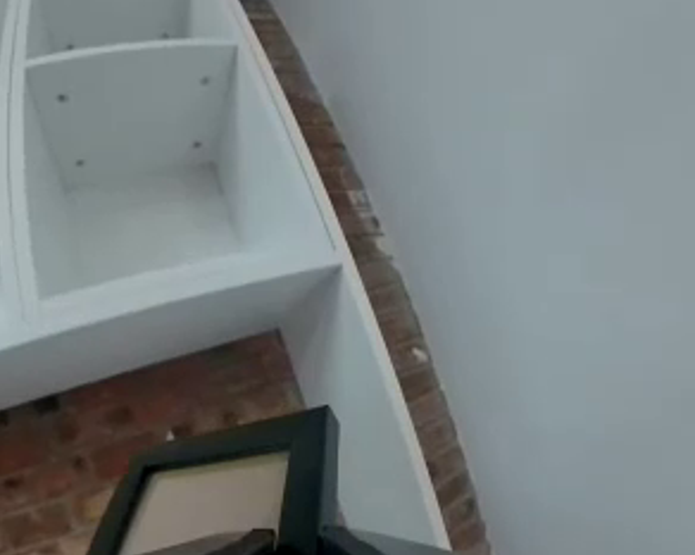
<question>Could you estimate how far the spot at pixel column 386, row 487 is from the camera?</question>
<answer>The spot at pixel column 386, row 487 sits about 0.354 m away.</answer>
<question>camera to the spot at pixel column 596, row 222 distance pls</question>
<answer>It's roughly 0.444 m from the lens.</answer>
<question>I'd like the distance from the camera to the spot at pixel column 384, row 310.</question>
<answer>Looks like 0.733 m.</answer>
<question>What's the camera's distance to the spot at pixel column 113, row 58?</question>
<answer>It's about 0.351 m away.</answer>
<question>Find the distance between the spot at pixel column 308, row 422 and the spot at pixel column 596, row 222.</question>
<answer>My estimate is 0.483 m.</answer>
